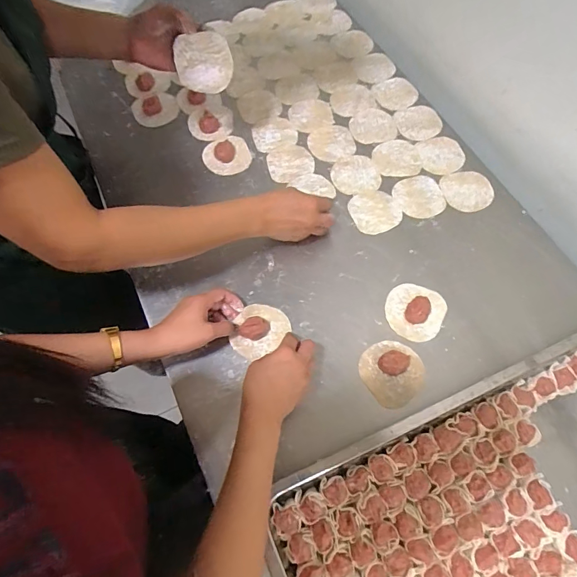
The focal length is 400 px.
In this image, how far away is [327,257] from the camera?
0.617 m

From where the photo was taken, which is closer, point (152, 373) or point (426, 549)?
point (426, 549)

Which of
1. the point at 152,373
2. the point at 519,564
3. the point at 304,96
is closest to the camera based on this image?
the point at 519,564

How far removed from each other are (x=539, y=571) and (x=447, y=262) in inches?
15.12

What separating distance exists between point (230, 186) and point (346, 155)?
0.683ft

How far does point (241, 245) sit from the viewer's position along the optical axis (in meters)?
0.628

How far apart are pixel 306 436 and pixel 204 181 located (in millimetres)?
454

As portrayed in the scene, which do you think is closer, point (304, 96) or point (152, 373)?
point (304, 96)

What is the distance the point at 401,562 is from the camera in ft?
1.394

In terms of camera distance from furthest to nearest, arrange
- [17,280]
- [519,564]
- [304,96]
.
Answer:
[304,96]
[17,280]
[519,564]

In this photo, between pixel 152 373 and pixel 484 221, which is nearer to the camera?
pixel 484 221

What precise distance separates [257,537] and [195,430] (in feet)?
0.621

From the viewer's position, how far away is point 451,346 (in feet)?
1.844

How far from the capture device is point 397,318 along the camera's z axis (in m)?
0.572

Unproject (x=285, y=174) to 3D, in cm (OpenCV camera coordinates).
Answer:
(-0.4, -19.4, 68.7)

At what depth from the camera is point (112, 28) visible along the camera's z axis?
557 millimetres

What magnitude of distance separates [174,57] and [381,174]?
0.364 metres

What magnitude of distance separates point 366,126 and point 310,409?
51.1 centimetres

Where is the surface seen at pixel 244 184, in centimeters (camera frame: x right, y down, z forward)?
(-7.5, -17.5, 68.0)

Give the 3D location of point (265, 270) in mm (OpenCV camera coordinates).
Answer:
(-35, -26, 607)

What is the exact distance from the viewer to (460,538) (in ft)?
1.433

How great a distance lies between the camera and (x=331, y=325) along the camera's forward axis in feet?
1.882

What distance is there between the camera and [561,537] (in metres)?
0.435
